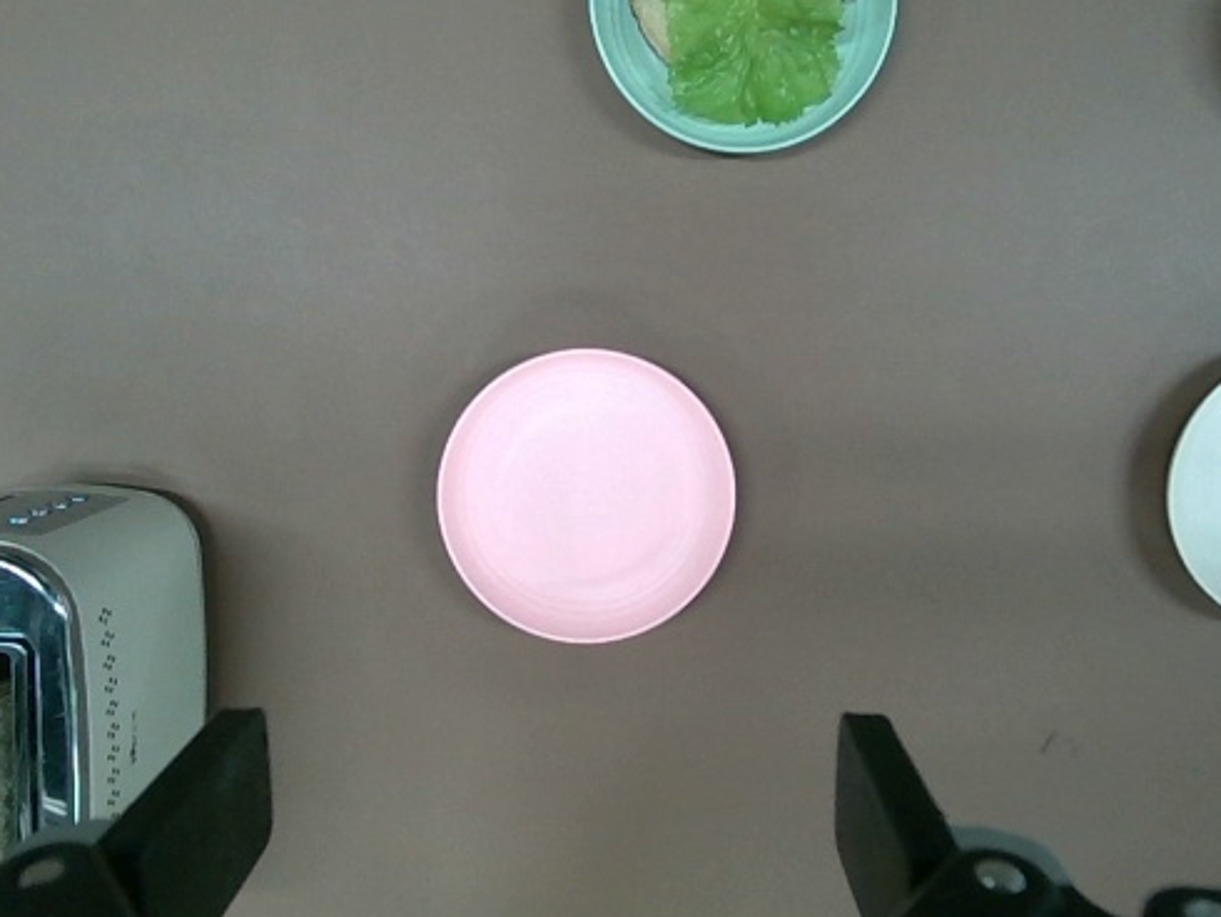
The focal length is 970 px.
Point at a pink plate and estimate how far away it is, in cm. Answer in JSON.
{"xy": [586, 469], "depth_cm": 66.1}
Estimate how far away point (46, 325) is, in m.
0.649
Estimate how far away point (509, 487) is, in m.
0.660
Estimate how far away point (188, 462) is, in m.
0.659
